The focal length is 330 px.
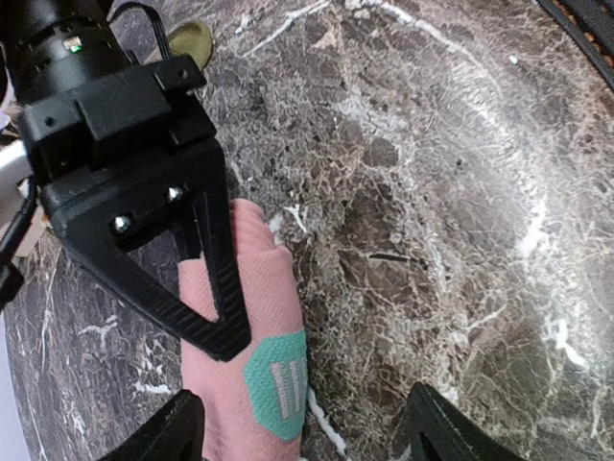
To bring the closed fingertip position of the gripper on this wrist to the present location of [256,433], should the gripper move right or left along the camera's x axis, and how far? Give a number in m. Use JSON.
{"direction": "left", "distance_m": 0.018}

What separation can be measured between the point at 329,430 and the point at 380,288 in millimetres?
73

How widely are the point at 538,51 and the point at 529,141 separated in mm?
55

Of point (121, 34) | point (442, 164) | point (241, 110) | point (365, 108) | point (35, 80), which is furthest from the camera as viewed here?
point (121, 34)

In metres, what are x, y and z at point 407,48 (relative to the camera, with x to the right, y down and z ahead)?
(0.058, -0.098, 0.152)

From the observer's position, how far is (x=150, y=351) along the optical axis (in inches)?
7.69

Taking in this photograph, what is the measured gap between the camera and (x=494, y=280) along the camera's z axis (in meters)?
0.119

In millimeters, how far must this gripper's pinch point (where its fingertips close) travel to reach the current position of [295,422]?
32

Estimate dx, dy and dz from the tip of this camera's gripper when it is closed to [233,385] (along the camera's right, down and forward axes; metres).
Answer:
(-0.027, 0.003, 0.019)

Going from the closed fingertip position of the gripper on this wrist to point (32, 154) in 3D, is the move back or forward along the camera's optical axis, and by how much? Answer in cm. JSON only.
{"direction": "back", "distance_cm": 2.1}

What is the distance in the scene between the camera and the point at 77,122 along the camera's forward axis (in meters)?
0.074

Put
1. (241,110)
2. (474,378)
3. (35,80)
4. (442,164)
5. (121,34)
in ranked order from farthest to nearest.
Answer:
(121,34)
(241,110)
(442,164)
(474,378)
(35,80)

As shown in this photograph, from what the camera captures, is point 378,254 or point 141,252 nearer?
point 378,254

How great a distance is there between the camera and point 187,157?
10.7 cm

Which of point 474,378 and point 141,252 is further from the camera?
point 141,252

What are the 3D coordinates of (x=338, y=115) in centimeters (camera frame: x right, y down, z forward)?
(2.0, -6.0, 16.3)

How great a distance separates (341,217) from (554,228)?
0.099m

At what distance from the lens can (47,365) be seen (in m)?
0.268

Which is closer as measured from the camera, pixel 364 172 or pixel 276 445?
pixel 276 445

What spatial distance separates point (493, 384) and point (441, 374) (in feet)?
0.078

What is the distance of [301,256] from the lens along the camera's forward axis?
0.523ft

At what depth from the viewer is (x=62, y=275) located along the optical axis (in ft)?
0.877

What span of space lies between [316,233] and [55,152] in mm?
117

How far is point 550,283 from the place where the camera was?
0.108 meters

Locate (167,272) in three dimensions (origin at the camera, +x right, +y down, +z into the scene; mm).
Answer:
(-84, 26, 198)

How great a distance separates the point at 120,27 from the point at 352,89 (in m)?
0.348

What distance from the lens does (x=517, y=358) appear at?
0.357 ft
